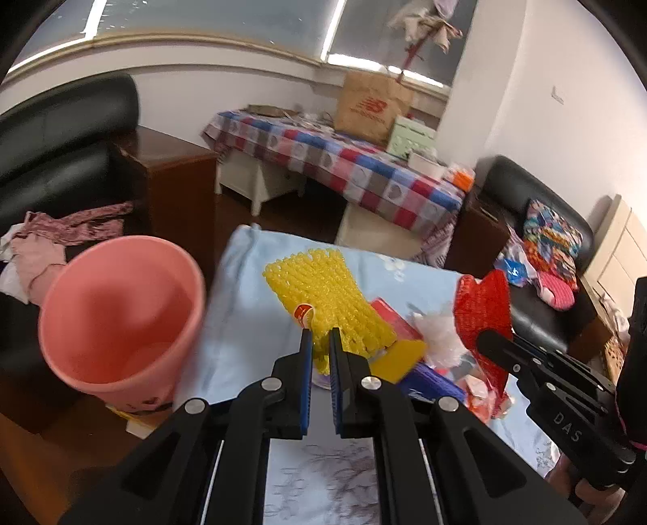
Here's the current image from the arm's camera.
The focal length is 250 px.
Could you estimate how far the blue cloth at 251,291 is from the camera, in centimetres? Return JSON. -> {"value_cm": 30.2}
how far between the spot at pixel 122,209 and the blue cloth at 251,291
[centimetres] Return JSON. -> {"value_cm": 56.8}
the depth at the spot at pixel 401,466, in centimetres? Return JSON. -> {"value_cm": 4.5}
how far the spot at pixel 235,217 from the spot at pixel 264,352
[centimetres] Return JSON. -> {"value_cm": 118.5}
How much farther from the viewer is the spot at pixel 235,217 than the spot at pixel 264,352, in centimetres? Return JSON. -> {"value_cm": 103.7}
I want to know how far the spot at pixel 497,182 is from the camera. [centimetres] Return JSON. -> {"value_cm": 98.1}
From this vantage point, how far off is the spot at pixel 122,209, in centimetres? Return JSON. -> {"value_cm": 52.4}
